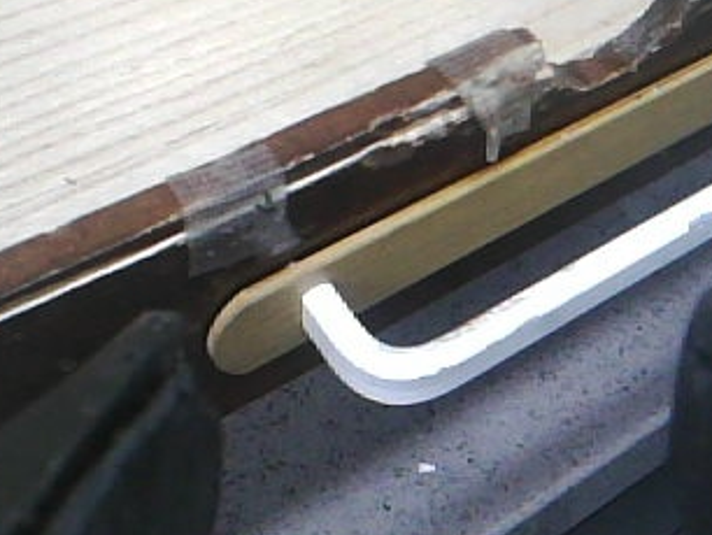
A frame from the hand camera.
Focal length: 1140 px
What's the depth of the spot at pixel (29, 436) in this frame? 9.1 centimeters
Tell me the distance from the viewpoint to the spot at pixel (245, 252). 21.9 centimeters
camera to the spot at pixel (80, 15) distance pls 33.5 centimeters
